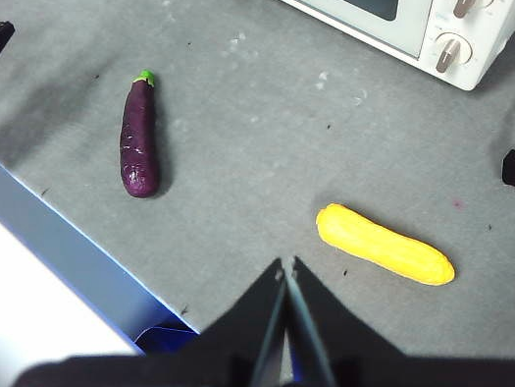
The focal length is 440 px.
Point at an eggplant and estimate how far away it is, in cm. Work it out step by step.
Position in the image: (138, 150)
Opposite edges: (121, 135), (154, 133)
Size in the image = √((154 - 121)² + (135 - 133)²) = 33 px
Real size ≈ 3.4 cm
Distance = focal length × real size / size in the image = 440 × 3.4 / 33 = 45.3 cm
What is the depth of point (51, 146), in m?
0.520
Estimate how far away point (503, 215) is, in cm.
43.4
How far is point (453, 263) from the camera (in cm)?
42.2
